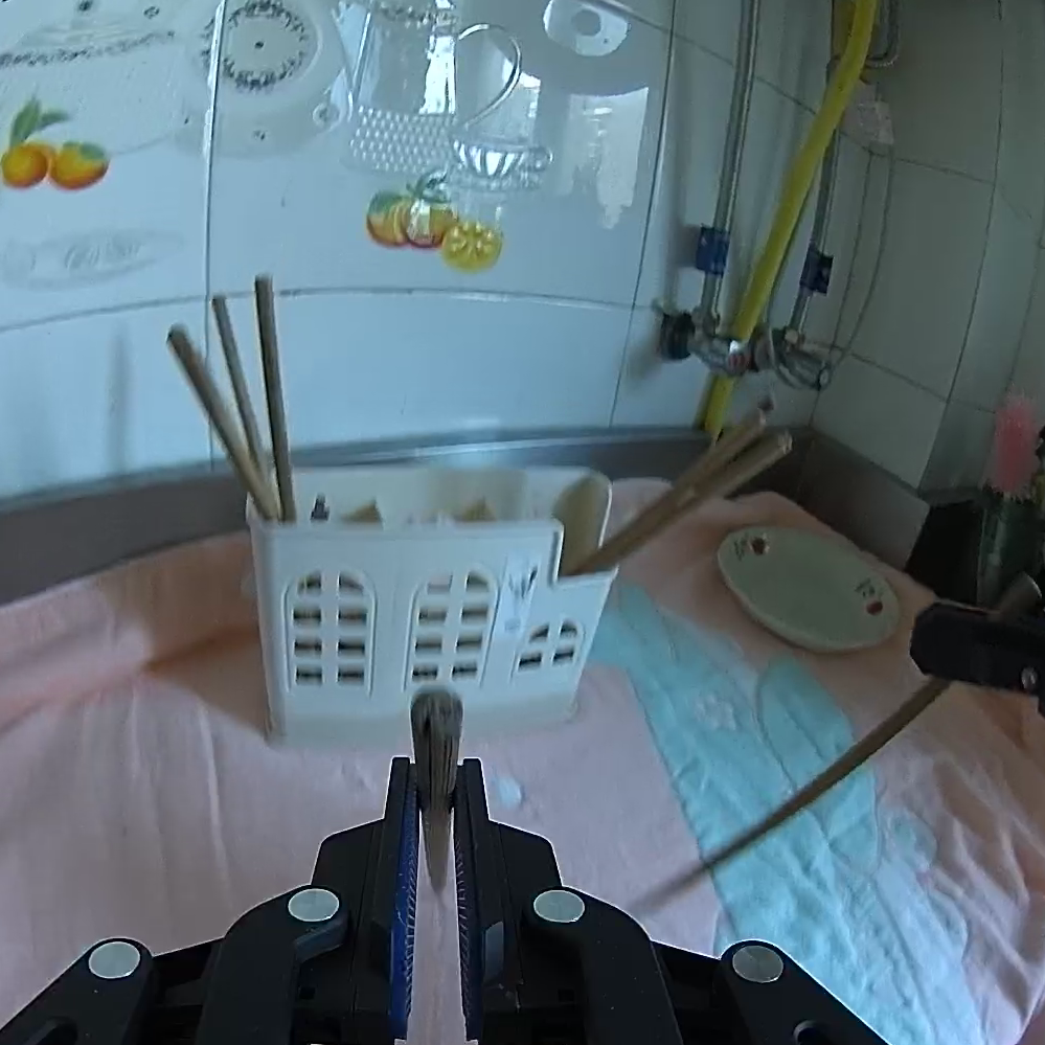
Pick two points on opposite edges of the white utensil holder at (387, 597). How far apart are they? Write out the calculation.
Actual size ≈ 18.4 cm
Opposite edges: (259, 611), (605, 597)
Size in pixels = √((605 − 259)² + (611 − 597)²) = 346 px
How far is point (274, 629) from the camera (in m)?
0.31
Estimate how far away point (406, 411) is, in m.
0.44
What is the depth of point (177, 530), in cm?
38.5
